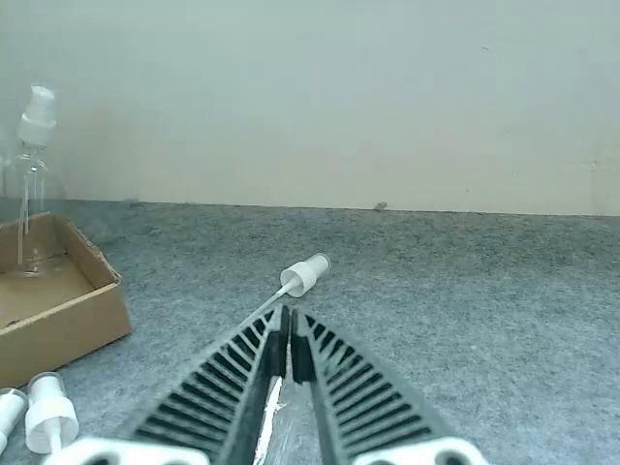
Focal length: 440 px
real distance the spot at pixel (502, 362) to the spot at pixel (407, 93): 23.9 centimetres
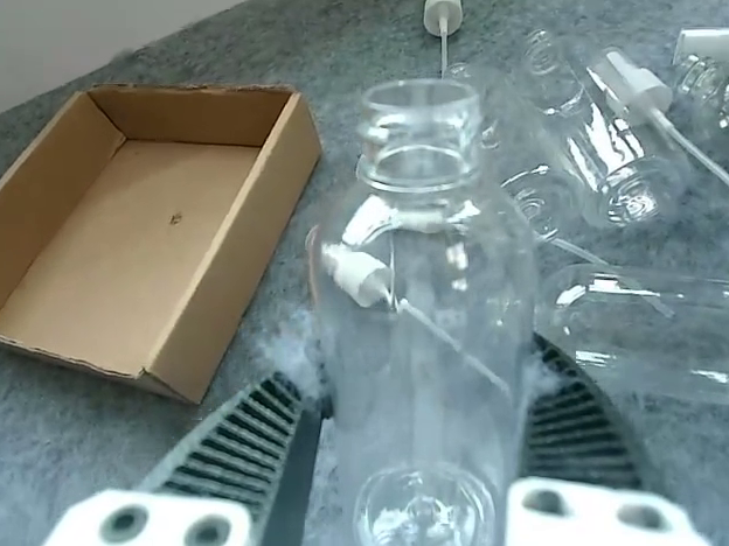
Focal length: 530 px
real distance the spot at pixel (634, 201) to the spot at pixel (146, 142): 27.8 centimetres
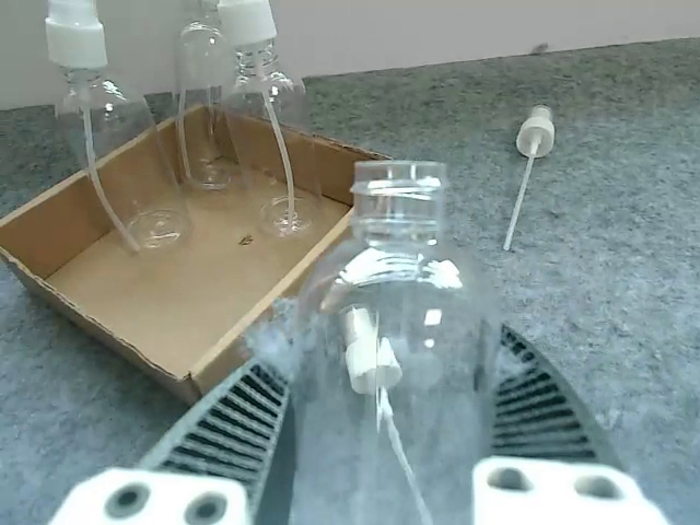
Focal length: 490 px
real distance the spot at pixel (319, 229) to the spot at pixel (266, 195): 3.7 centimetres
